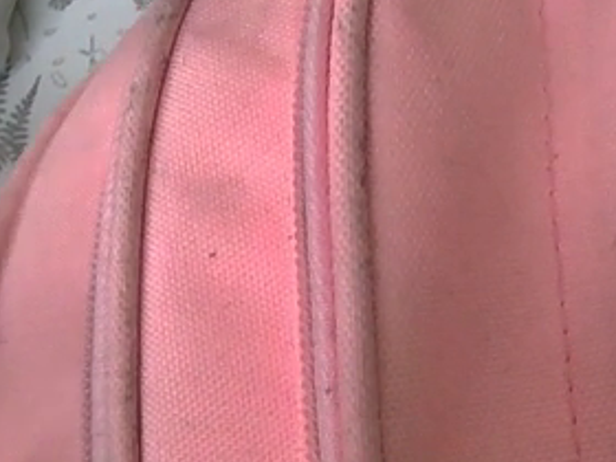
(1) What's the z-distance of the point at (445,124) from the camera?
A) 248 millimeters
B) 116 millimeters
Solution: B)
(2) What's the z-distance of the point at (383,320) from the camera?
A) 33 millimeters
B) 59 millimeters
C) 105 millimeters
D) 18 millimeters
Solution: C)
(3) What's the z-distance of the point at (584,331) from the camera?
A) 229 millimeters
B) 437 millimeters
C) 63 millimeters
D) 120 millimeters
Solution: D)
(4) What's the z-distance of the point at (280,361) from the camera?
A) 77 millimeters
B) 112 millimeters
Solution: B)
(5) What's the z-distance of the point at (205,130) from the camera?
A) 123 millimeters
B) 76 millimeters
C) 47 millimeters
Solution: A)
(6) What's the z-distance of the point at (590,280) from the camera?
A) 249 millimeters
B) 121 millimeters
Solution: B)
